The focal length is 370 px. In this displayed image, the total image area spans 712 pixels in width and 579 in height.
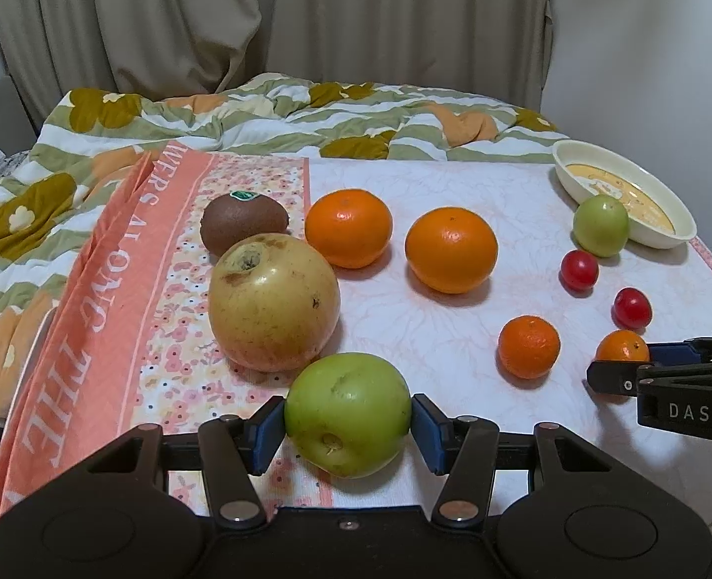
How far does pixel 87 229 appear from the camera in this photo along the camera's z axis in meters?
0.587

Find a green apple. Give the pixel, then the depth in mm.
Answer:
(348, 414), 129 mm

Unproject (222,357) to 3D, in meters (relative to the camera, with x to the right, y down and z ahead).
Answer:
(-0.077, 0.039, 0.203)

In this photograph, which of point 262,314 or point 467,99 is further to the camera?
point 467,99

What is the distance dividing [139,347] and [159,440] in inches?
5.81

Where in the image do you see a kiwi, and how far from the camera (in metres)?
[243, 222], 0.243 metres

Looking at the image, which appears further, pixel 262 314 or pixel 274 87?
pixel 274 87

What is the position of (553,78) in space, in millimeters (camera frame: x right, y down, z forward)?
(769, -844, 1137)

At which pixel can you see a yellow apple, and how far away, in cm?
[273,301], 16.6 cm

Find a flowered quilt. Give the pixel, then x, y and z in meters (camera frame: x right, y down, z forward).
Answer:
(299, 116), at (-0.154, -0.485, 0.959)

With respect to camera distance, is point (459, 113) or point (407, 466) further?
point (459, 113)

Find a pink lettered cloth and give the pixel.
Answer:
(100, 291)

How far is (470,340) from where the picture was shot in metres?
0.217

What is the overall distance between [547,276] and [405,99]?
3.177 ft

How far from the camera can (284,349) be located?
6.80 inches

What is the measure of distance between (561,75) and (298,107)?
0.989m

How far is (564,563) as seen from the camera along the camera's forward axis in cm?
3.9

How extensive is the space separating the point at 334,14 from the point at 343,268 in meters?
1.337

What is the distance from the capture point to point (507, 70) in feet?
4.268

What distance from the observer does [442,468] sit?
0.105m

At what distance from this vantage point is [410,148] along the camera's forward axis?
704mm

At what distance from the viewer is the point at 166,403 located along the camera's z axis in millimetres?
180
